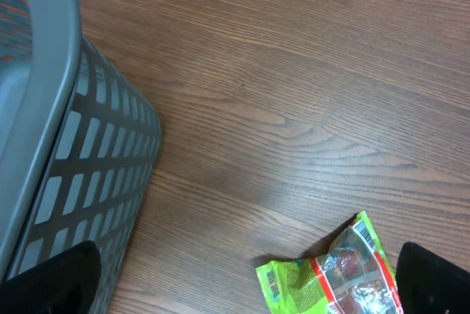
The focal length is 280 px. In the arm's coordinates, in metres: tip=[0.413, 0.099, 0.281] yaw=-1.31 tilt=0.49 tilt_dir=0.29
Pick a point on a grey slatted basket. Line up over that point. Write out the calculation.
Grey slatted basket: at (74, 145)
Going straight down, the gripper lands at: (248, 191)
Offset right in the picture ≈ -0.097 m
Offset up in the picture ≈ 0.043 m
Picture right, in the arm's axes = (cos(yaw), sin(yaw)) = (cos(-1.31), sin(-1.31)) = (0.258, -0.966)
Picture up, in the arm's axes = (-sin(yaw), cos(yaw)) = (0.966, 0.258)
Move = offset right × picture right + offset up × picture up = -0.097 × (0.258, -0.966) + 0.043 × (0.966, 0.258) = (0.017, 0.105) m
Target = tip + move = (0.413, 0.099) + (0.017, 0.105) = (0.430, 0.204) m
Distance to move = √(0.017² + 0.105²) = 0.106 m
Lined up before moving (within 0.02 m)? 0.106 ≥ 0.02, so no
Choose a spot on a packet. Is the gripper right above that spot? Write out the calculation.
Packet: at (341, 283)
Going straight down, the gripper lands at: (248, 191)
Offset right in the picture ≈ 0.114 m
Offset up in the picture ≈ -0.106 m
Picture right, in the arm's axes = (cos(yaw), sin(yaw)) = (cos(-1.31), sin(-1.31)) = (0.258, -0.966)
Picture up, in the arm's axes = (-sin(yaw), cos(yaw)) = (0.966, 0.258)
Move = offset right × picture right + offset up × picture up = 0.114 × (0.258, -0.966) + (-0.106) × (0.966, 0.258) = (-0.073, -0.137) m
Target = tip + move = (0.413, 0.099) + (-0.073, -0.137) = (0.340, -0.038) m
Distance to move = √((-0.073)² + (-0.137)²) = 0.155 m
Lined up (within 0.02 m)? 0.155 ≥ 0.02, so no
